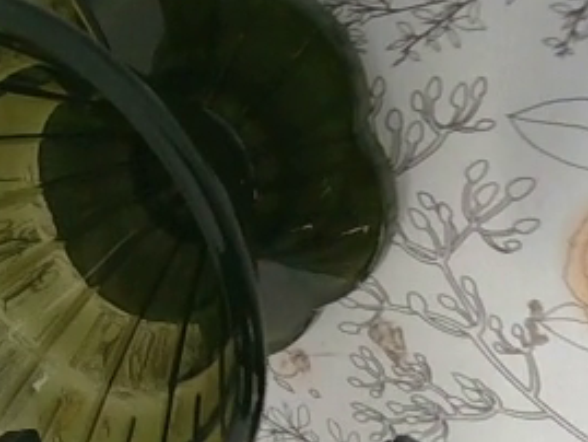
> If I drew a straight line from the spot at 127,149 to the spot at 108,436, how long would it be in centimeters?
6.5
> Could you estimate how far the spot at 409,36 is from the camera in centimeters?
18.5
> Would you say the spot at 304,241 or the spot at 108,436 is farther from the camera?
spot at 304,241
> Calculate the distance from the spot at 267,200 to the spot at 304,241. Measure in centimeters.
1.3
> Guess how far the spot at 536,425 is from the lens. Measure in centimeters.
20.4
